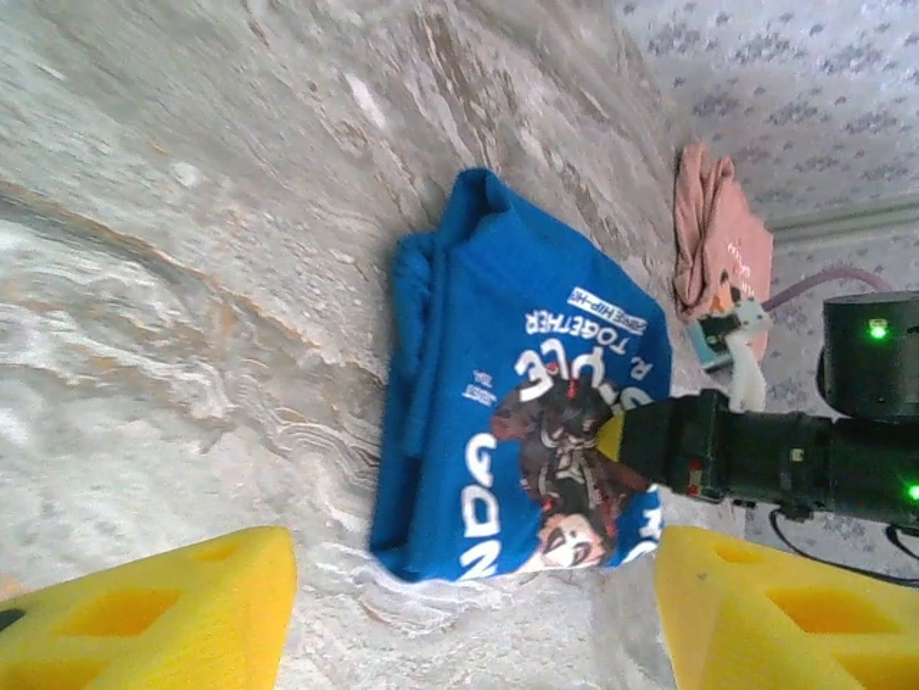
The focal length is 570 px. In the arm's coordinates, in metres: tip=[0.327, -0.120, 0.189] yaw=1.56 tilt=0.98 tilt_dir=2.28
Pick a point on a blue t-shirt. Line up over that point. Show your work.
Blue t-shirt: pixel (527, 338)
Where the gripper would land: (128, 479)
Gap right in the picture ≈ 0.209 m
Gap up in the picture ≈ 0.073 m
Picture right, in the arm's axes = (cos(yaw), sin(yaw)) = (cos(1.56), sin(1.56)) = (0.011, 1.000)
Picture up, in the arm's axes = (-sin(yaw), cos(yaw)) = (-1.000, 0.011)
Move = gap right × picture right + gap up × picture up = 0.209 × (0.011, 1.000) + 0.073 × (-1.000, 0.011) = (-0.071, 0.210) m
Target = tip + move = (0.327, -0.120) + (-0.071, 0.210) = (0.256, 0.090) m
Distance to move = √((-0.071)² + 0.210²) = 0.222 m
Lined up before moving (within 0.02 m)? 0.222 ≥ 0.02, so no
